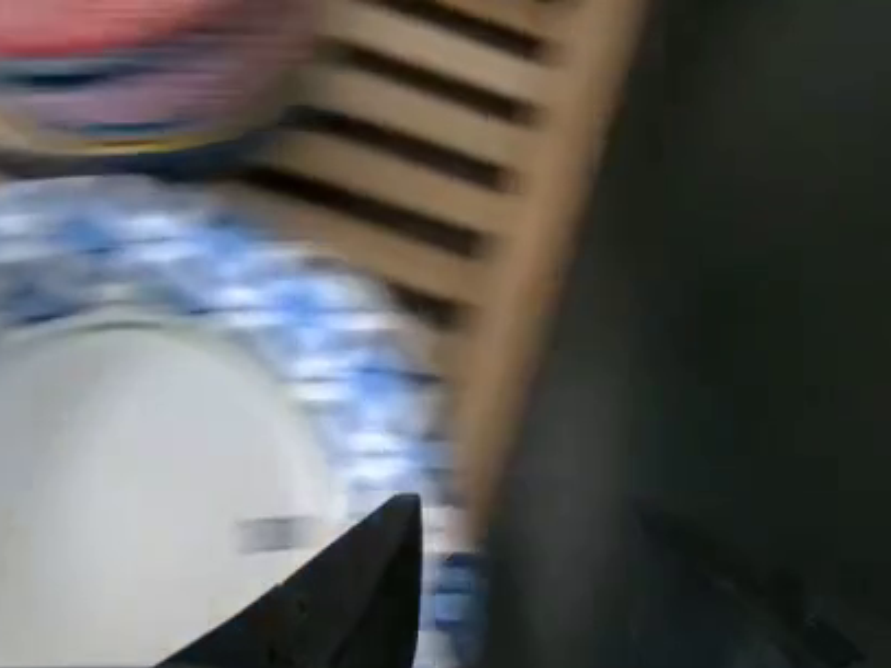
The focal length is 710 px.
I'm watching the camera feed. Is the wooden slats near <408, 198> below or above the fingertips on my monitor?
In the photo, the wooden slats near <408, 198> is above the fingertips.

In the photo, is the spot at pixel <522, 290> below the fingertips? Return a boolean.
False.

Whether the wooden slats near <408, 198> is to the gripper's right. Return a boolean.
False

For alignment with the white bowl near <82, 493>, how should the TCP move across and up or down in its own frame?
It's 12.9 centimetres to the left and 4.7 centimetres down in the gripper's frame.

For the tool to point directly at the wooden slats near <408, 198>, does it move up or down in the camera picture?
It's up.

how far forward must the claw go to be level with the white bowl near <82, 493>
About 10.1 centimetres along the axis.

